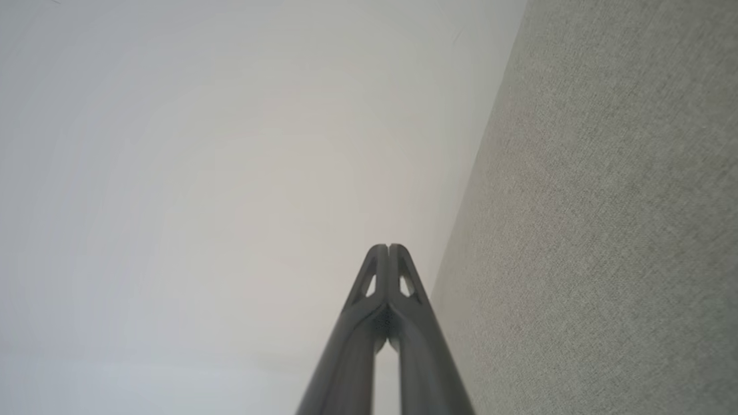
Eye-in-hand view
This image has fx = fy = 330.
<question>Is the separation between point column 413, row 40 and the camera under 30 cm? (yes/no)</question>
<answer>No.</answer>
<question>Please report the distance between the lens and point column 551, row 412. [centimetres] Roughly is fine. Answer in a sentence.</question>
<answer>The distance from the camera to point column 551, row 412 is 19 cm.</answer>
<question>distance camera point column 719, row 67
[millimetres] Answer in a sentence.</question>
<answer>The range from the camera to point column 719, row 67 is 110 mm.</answer>
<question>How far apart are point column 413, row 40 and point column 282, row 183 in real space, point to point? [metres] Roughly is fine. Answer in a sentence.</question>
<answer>A string stretched from point column 413, row 40 to point column 282, row 183 would measure 0.34 m.</answer>
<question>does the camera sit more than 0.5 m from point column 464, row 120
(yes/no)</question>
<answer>Yes.</answer>
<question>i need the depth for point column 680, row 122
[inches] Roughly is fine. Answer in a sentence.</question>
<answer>The camera is separated from point column 680, row 122 by 5 in.</answer>
